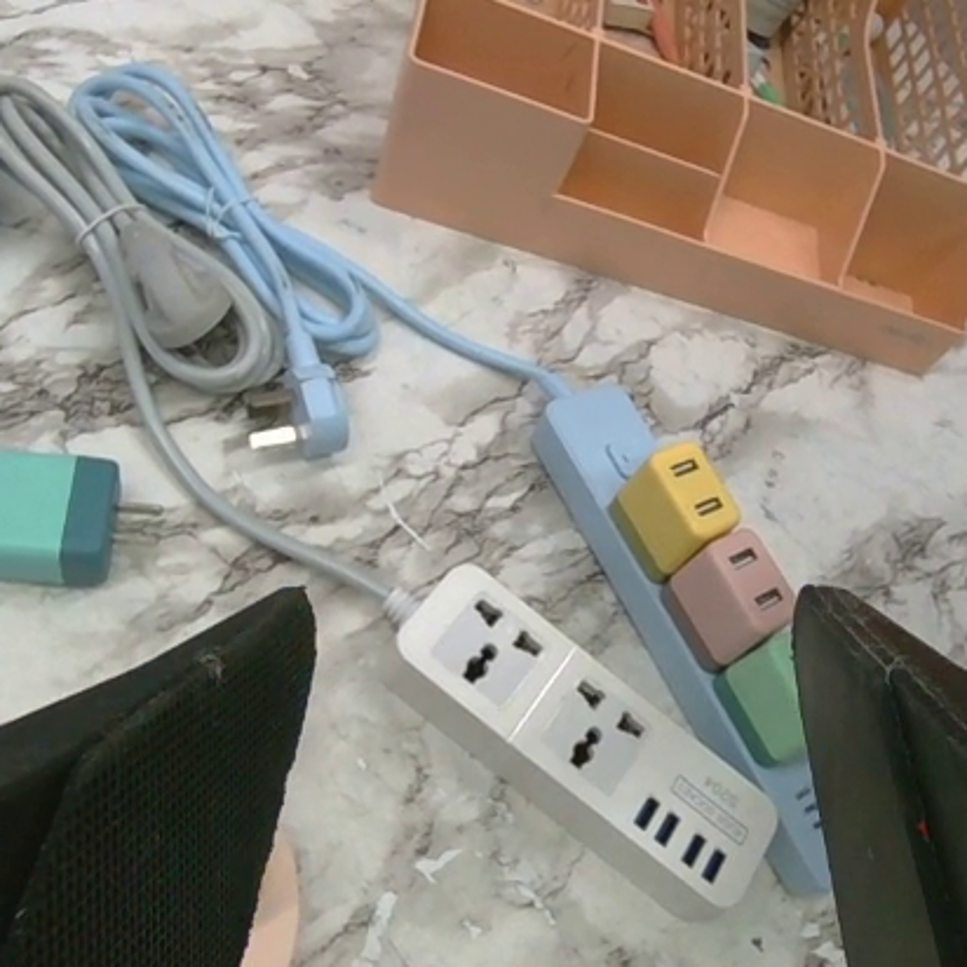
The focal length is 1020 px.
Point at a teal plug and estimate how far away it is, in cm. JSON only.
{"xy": [36, 517], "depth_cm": 34.0}
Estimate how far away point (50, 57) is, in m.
0.47
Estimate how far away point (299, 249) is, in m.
0.44
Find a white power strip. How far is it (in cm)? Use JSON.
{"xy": [508, 686], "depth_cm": 37.1}
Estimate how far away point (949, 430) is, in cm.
57.9
